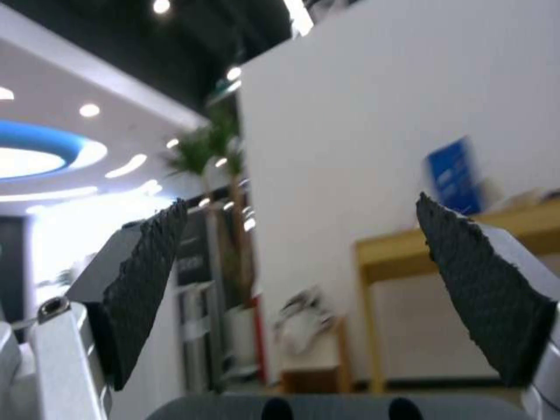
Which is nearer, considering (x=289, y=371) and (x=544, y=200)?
(x=544, y=200)

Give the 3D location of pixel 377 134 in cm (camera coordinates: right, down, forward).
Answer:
(69.9, -41.3, 206.1)

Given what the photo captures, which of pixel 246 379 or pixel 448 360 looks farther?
pixel 246 379

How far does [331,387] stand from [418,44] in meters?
1.845

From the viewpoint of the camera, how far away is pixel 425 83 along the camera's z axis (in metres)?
1.937

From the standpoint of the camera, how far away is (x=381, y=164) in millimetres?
2039

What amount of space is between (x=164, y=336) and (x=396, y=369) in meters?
1.580

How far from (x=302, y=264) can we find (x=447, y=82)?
1.395 meters

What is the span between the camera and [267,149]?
2.460m

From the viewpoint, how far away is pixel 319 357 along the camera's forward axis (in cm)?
162.4

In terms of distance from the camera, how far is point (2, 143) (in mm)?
4414

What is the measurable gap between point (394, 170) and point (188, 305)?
1.816 meters

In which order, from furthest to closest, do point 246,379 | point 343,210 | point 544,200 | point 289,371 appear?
point 246,379 > point 343,210 > point 289,371 > point 544,200

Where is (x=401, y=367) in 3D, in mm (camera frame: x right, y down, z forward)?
(807, 795, 1900)

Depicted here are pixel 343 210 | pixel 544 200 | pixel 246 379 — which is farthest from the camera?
pixel 246 379

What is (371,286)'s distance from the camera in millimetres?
2007

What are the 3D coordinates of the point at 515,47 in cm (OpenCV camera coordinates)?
(143.0, -74.2, 172.5)

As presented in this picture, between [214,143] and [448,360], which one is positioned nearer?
[448,360]

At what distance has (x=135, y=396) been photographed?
1.842m

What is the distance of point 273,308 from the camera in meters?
2.349

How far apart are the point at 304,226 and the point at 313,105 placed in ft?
2.406

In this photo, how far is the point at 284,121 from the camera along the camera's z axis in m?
2.394

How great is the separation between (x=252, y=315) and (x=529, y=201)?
2.057 m
